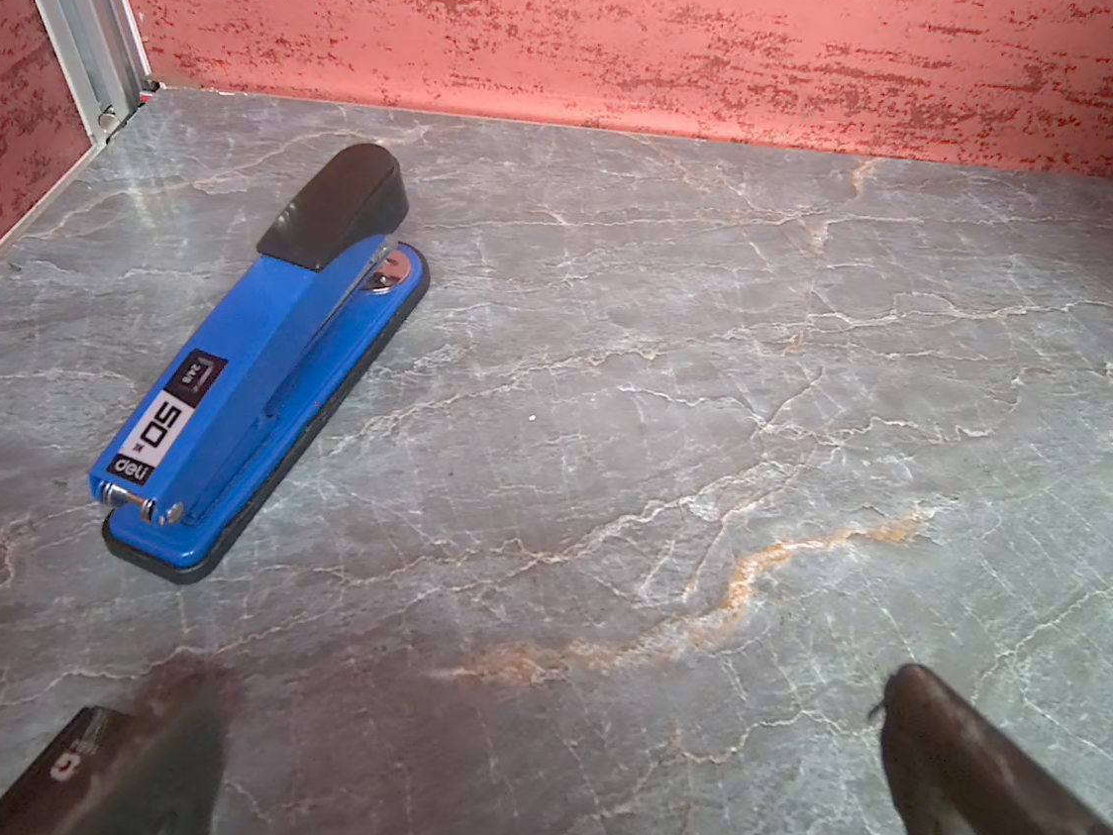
Operator: narrower than 10cm, the blue stapler? Return JSON.
Robot: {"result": true}
Operator: Work out how far the blue stapler is from the camera's viewpoint. Measure in centimeters. Return JSON.
Robot: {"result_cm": 21.0}
